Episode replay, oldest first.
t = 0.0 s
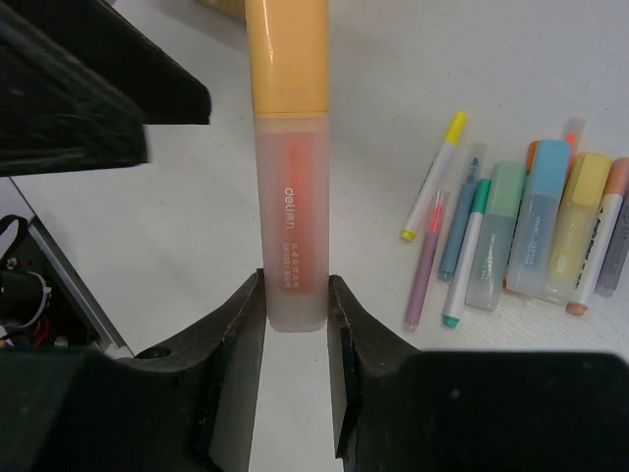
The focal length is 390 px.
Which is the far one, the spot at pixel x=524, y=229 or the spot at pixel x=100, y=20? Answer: spot at pixel x=524, y=229
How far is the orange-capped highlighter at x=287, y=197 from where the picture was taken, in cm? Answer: 12.3
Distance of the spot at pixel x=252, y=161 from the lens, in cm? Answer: 41.0
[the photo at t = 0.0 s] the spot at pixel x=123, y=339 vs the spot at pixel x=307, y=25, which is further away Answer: spot at pixel x=123, y=339
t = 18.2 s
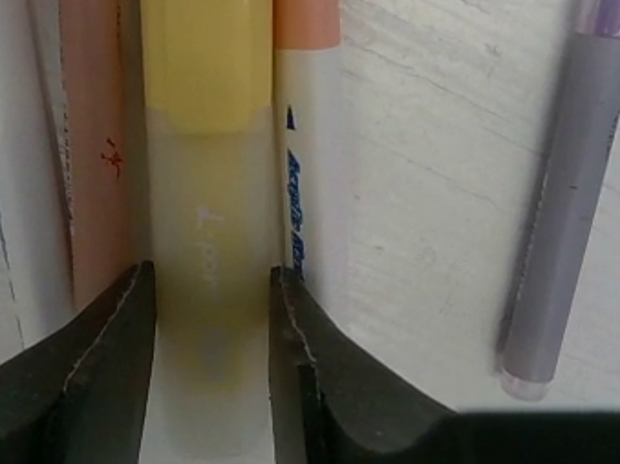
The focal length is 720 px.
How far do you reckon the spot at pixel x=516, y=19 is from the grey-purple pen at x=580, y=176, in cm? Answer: 3.4
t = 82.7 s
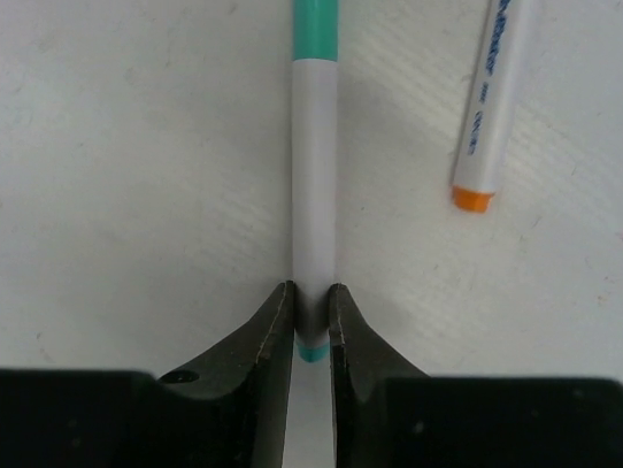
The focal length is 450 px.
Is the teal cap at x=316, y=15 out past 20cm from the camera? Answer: no
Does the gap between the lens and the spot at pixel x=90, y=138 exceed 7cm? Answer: yes
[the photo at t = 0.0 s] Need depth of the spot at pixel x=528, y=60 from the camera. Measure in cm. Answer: 33.4
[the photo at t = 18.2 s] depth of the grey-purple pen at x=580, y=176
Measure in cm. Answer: 15.1
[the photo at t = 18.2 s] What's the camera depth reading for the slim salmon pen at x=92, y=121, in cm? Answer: 13.0
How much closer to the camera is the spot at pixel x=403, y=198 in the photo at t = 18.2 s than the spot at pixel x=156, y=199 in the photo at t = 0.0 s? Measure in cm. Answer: 29.1
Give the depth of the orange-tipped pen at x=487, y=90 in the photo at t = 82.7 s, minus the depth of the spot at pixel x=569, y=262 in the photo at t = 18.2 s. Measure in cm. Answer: -3.0
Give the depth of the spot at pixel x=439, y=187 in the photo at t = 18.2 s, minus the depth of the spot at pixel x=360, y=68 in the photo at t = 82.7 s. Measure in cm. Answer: 2.0
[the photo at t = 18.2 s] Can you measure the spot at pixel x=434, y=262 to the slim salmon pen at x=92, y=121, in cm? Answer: 7.9
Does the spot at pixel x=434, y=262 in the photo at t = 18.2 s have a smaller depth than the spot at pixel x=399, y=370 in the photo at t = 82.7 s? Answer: no
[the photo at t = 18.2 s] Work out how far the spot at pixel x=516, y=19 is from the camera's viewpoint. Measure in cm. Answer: 14.4
